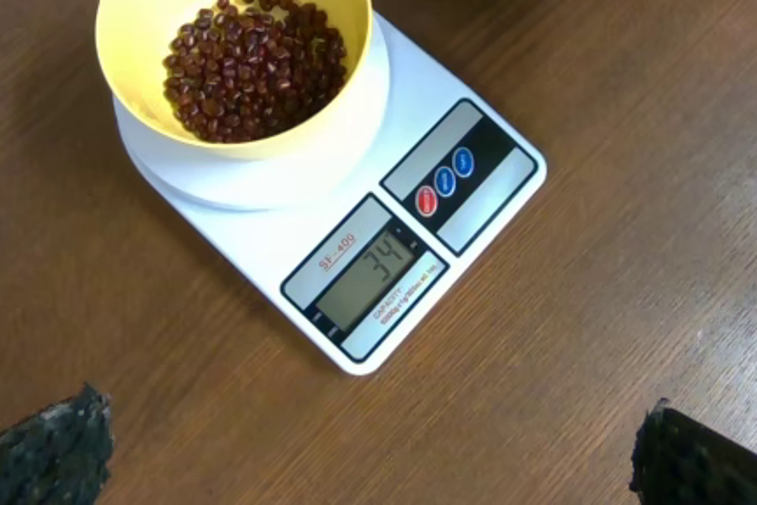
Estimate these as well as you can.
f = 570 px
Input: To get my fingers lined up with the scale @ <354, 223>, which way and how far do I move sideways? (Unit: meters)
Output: left 0.013 meters
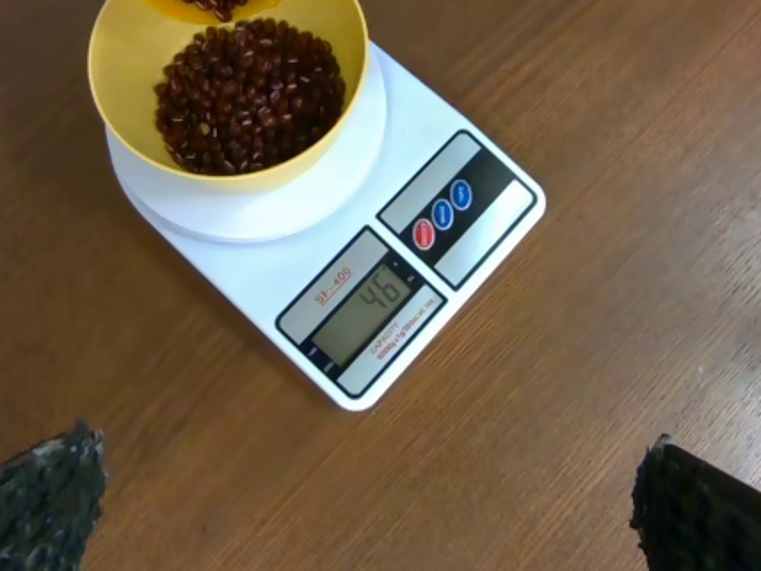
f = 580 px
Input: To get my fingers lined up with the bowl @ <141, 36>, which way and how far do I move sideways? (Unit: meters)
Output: left 0.111 meters
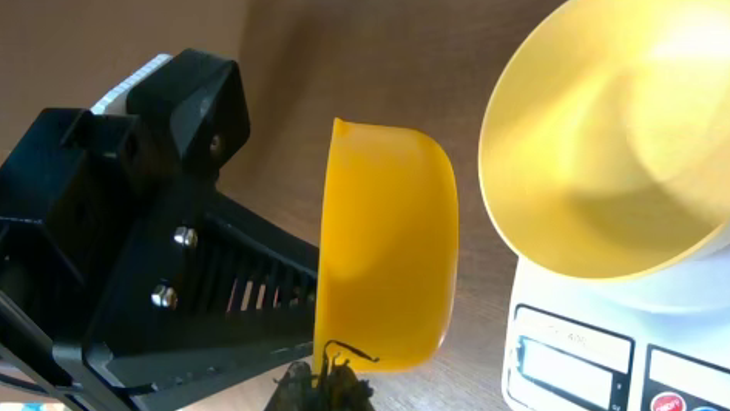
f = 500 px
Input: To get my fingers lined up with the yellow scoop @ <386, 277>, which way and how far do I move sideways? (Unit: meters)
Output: right 0.014 meters
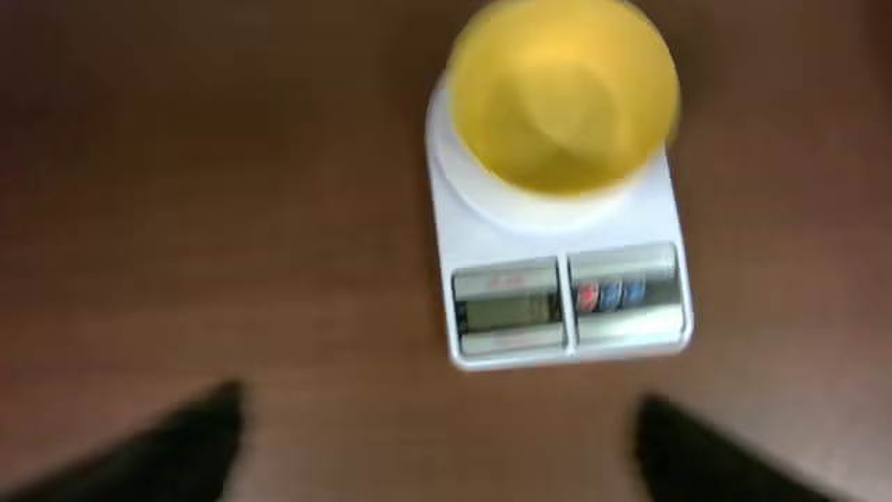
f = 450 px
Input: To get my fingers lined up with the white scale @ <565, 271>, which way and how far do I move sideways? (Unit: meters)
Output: right 0.075 meters
